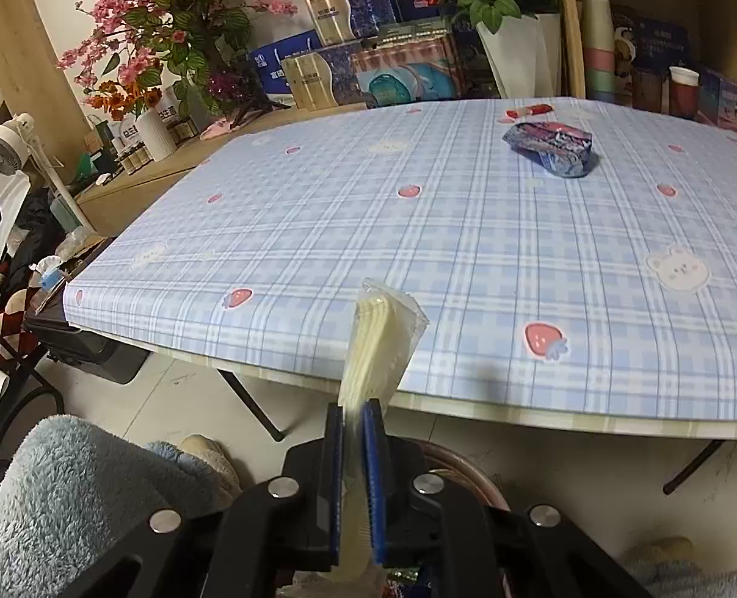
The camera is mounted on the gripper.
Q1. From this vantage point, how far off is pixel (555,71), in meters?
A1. Approx. 0.56 m

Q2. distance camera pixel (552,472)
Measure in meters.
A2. Approx. 0.58 m

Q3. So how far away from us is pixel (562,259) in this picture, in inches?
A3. Approx. 11 in

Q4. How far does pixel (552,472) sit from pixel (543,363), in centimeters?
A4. Approx. 51 cm

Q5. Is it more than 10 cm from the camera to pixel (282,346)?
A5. Yes

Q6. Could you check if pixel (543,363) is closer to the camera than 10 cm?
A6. No

